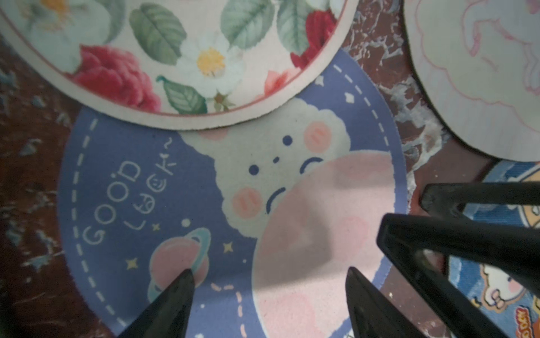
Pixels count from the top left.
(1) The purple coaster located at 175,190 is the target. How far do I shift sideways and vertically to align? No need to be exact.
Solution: 5 centimetres to the left / 4 centimetres up
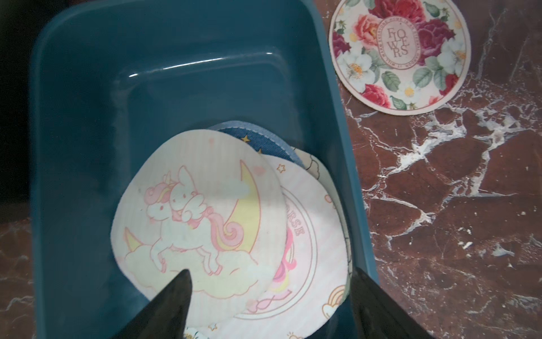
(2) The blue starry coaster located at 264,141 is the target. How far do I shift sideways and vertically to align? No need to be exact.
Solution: 1 centimetre to the left / 2 centimetres up
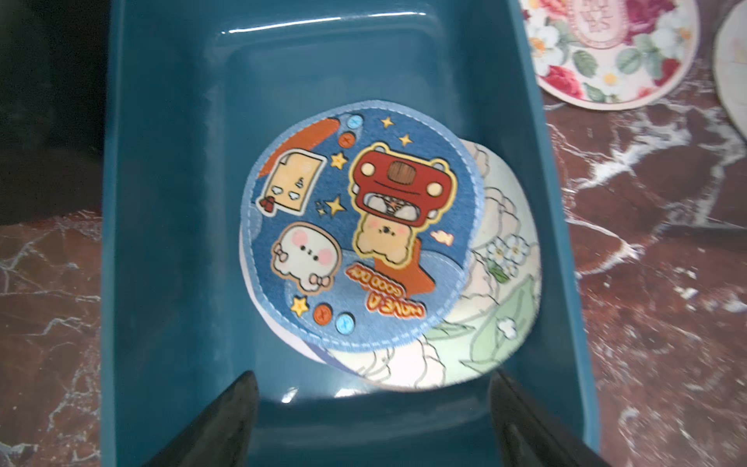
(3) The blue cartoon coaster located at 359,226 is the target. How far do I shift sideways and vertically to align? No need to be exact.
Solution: 1 centimetre to the left / 1 centimetre up
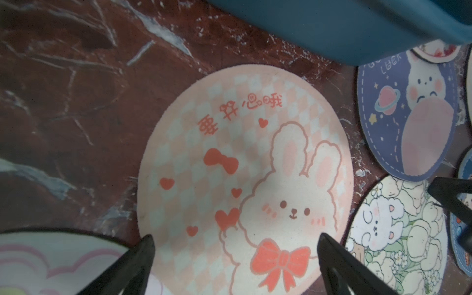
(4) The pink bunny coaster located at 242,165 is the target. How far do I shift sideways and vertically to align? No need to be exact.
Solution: 1 centimetre to the right / 2 centimetres up
